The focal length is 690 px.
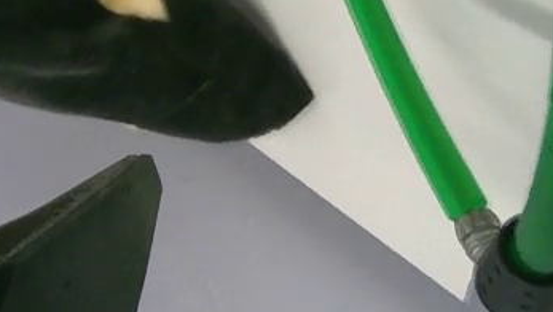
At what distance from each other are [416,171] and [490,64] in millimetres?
110

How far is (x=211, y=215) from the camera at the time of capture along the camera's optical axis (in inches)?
21.44

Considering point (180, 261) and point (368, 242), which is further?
point (180, 261)

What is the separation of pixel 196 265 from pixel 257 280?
0.163ft

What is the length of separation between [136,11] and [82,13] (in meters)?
0.026

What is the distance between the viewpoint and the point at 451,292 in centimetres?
40.8

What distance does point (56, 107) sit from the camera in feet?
1.288

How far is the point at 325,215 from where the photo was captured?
0.514 metres

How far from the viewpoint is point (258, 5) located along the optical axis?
368 millimetres

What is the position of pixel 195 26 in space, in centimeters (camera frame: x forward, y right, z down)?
(35.9, -4.1, -6.7)

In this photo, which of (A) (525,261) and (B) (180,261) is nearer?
(A) (525,261)

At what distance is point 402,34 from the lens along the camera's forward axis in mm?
280

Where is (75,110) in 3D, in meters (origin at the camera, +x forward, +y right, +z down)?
(0.397, -0.109, -0.026)

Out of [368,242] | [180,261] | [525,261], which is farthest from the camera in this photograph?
[180,261]

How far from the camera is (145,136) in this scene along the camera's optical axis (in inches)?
24.38

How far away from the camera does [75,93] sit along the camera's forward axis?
1.249 feet

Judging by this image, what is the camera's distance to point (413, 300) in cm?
45.4

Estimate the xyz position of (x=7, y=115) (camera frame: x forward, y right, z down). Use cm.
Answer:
(68.0, -24.7, -4.0)

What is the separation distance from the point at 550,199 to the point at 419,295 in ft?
1.184

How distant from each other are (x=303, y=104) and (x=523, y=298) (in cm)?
27.4

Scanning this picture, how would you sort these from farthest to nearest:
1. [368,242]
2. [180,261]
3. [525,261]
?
[180,261], [368,242], [525,261]

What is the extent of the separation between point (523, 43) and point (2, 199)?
0.496 metres
